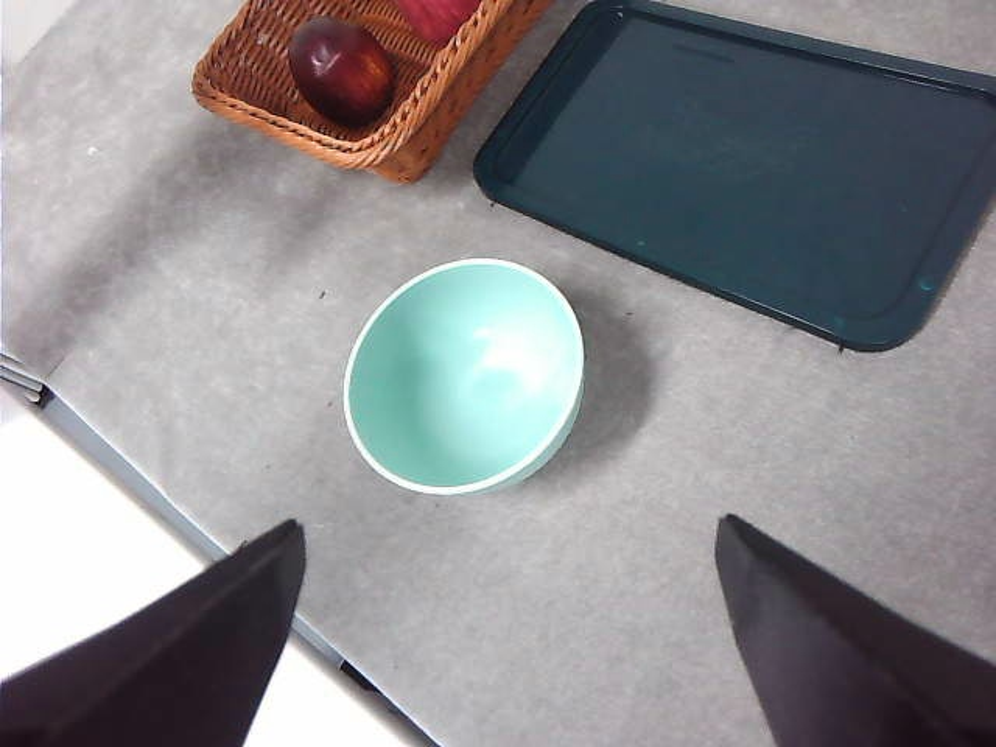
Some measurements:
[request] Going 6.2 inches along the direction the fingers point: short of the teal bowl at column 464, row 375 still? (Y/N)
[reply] Y
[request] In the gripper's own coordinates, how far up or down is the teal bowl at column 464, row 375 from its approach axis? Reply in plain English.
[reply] The up/down move of the end effector in its own frame that lines it up with the teal bowl at column 464, row 375 is 2.8 inches down.
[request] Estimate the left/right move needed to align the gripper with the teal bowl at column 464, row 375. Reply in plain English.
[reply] Roughly 1.0 inches to the left for the teal bowl at column 464, row 375.
